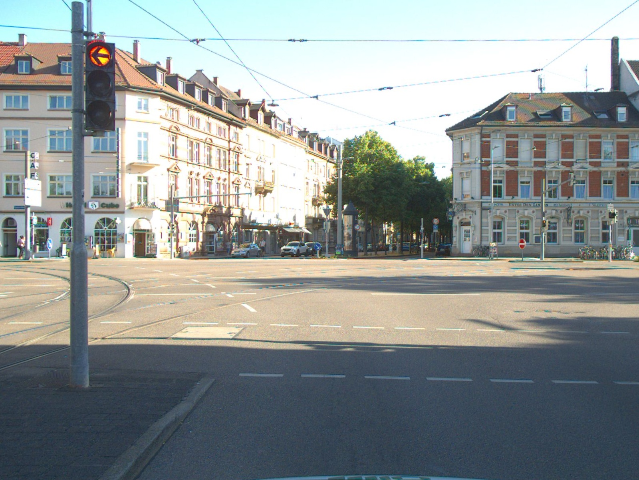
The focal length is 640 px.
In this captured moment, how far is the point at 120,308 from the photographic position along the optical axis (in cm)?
1301

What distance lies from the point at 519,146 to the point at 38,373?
55203 mm

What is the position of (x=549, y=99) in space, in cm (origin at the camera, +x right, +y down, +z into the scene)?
(2209, -1287, 6113)

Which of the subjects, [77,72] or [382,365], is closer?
[77,72]

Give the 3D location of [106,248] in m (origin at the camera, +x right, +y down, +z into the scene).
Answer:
(-18.87, 0.68, 58.08)

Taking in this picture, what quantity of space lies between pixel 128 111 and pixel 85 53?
178 ft

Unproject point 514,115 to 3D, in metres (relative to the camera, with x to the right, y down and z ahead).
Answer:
(17.62, -10.65, 57.49)

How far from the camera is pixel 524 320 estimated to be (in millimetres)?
11814

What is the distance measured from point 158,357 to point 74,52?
342cm

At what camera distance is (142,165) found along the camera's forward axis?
58.1 m

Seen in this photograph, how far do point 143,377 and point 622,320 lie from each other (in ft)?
30.1

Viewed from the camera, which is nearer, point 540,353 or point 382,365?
point 382,365

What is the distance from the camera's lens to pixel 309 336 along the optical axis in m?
9.59

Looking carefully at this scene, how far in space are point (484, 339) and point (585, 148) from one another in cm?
5311

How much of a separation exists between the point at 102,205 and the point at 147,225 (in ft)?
14.1

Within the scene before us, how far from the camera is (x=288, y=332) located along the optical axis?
998 cm

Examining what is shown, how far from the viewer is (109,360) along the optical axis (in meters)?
7.69

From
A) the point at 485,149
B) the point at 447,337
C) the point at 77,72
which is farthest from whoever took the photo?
the point at 485,149

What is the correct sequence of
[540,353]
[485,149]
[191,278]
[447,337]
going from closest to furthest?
[540,353], [447,337], [191,278], [485,149]

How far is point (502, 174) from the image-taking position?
57.3m

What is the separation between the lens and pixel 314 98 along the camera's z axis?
19602mm

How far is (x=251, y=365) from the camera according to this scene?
297 inches

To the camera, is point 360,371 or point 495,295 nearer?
point 360,371
